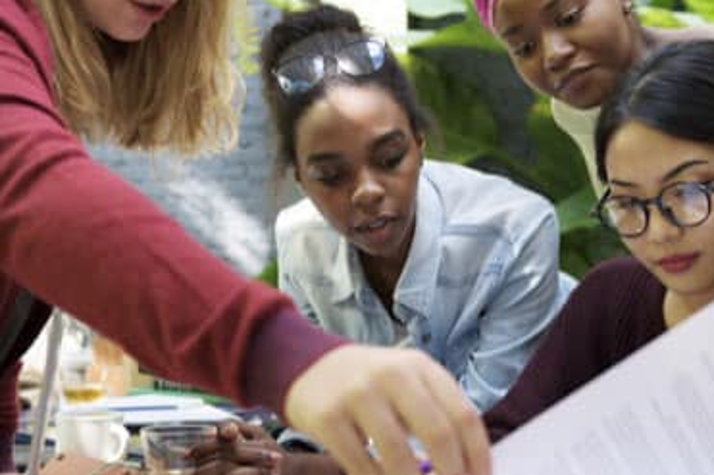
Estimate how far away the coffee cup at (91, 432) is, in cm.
174.3
